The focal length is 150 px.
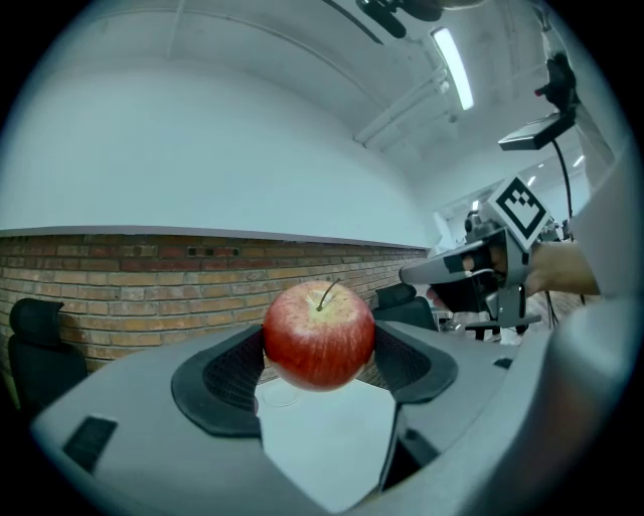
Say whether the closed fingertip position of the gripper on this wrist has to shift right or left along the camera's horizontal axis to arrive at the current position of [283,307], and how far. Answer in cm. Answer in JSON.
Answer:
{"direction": "left", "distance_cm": 2.9}

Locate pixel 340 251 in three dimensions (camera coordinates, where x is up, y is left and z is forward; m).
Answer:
(0.031, -0.133, 1.066)

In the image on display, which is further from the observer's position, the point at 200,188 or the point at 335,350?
the point at 200,188

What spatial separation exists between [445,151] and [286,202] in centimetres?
366.2

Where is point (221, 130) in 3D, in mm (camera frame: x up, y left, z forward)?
(623, 495, 542)

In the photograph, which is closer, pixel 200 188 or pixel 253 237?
pixel 200 188

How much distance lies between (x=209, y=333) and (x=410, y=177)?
13.426 ft

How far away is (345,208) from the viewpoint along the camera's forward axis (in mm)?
1014

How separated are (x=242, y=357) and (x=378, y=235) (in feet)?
4.23

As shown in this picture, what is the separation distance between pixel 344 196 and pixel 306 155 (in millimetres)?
385

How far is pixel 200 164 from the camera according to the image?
46.3cm

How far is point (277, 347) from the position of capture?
2.73 inches

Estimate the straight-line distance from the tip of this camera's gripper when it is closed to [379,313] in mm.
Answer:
1036

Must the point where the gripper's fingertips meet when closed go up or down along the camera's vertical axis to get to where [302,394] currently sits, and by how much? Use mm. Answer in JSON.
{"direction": "down", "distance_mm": 483}

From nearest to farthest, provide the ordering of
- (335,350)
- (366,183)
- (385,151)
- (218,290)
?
(335,350), (218,290), (366,183), (385,151)

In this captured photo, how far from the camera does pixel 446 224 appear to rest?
342.5cm

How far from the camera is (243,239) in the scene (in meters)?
0.66

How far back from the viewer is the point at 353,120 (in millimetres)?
1577

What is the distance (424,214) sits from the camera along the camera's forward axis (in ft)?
9.36

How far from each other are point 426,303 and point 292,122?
1.75 meters

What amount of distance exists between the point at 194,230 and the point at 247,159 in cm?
41.3

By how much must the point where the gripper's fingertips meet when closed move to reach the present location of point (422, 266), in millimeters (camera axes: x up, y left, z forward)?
(40, -118, 60)

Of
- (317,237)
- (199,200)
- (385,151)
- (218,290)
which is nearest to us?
(199,200)

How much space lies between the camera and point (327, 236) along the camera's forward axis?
82.5 centimetres

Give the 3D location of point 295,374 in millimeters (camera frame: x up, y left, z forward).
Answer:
(-62, 14, 67)

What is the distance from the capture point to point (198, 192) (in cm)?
44.9

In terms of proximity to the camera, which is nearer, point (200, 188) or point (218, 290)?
point (200, 188)
